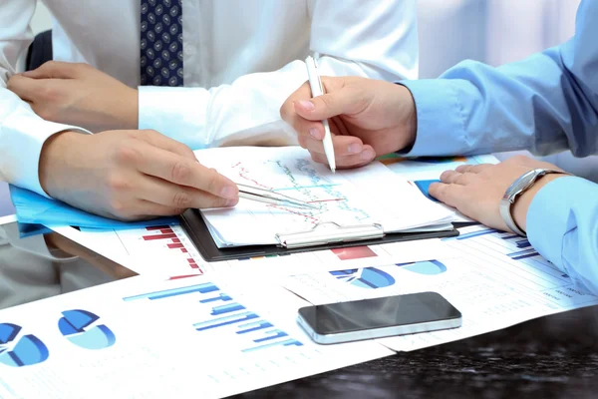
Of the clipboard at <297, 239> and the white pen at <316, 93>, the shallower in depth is the clipboard.
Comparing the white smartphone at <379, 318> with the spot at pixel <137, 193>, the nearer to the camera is the white smartphone at <379, 318>.
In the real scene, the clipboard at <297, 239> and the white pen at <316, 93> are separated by 21.2 cm, point to point.
